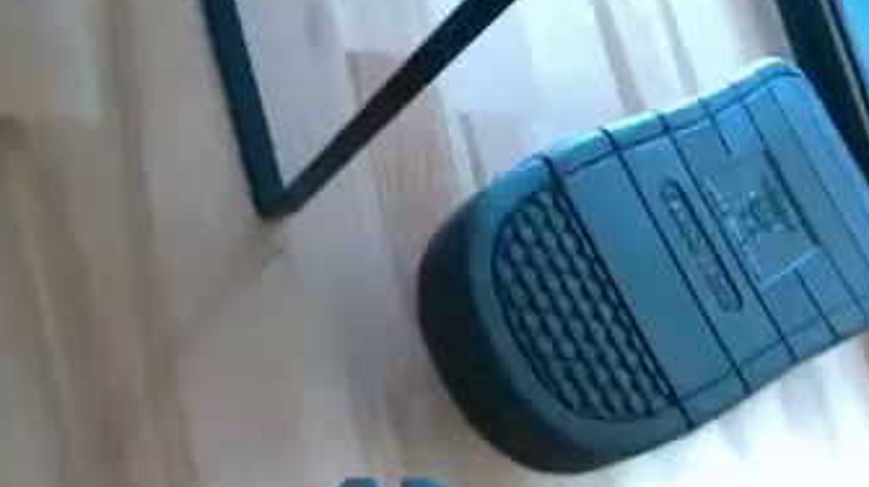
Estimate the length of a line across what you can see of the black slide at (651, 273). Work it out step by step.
Actual size: about 8.3 cm
Endpoints: (574, 140), (728, 407)
Size in the image = sqrt((728 - 574)^2 + (407 - 140)^2) = 308 px
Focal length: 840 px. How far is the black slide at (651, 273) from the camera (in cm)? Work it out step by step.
Distance from the camera = focal length * actual size / size in the image = 840 * 8.3 / 308 = 22.6 cm
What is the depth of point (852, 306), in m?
0.263
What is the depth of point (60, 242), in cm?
22.9
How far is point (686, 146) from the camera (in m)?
0.250
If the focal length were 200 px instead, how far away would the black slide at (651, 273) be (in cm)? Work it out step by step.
Distance from the camera = focal length * actual size / size in the image = 200 * 8.3 / 308 = 5.4 cm
